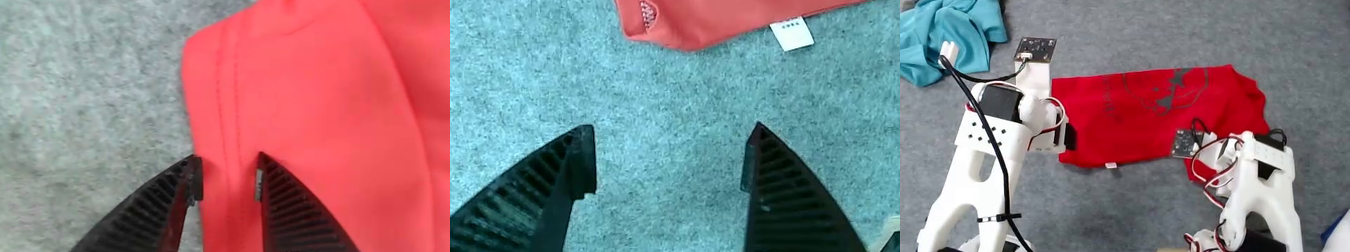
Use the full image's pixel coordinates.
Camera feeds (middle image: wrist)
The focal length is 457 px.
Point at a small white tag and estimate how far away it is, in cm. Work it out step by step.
Location: (791, 34)
Opposite edges: (776, 38), (809, 30)
Span in the image = √((809 − 776)² + (38 − 30)²) = 34 px
Real span ≈ 1.6 cm
Distance = focal length × real span ÷ span in the image = 457 × 1.6 ÷ 34 = 21.5 cm
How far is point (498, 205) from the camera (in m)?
0.10
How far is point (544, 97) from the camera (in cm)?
23.0
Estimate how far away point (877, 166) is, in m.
0.24
